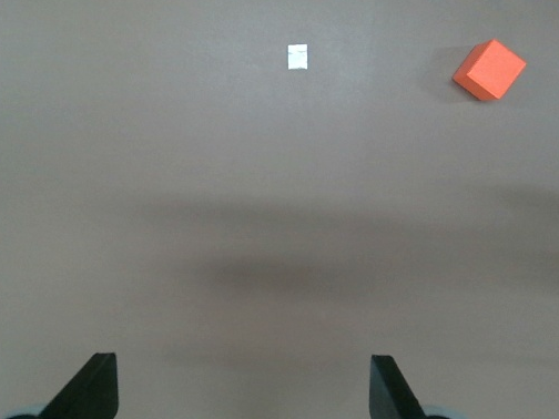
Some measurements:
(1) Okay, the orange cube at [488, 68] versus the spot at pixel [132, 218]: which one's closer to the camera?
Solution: the orange cube at [488, 68]
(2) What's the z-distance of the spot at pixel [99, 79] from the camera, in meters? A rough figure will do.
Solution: approximately 0.54 meters
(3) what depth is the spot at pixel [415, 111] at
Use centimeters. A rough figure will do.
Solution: approximately 55 centimeters
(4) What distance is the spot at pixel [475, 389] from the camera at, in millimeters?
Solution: approximately 628 millimeters
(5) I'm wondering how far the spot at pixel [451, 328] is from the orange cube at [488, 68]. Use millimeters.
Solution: approximately 350 millimeters
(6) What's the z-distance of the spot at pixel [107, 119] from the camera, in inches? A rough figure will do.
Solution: approximately 22 inches
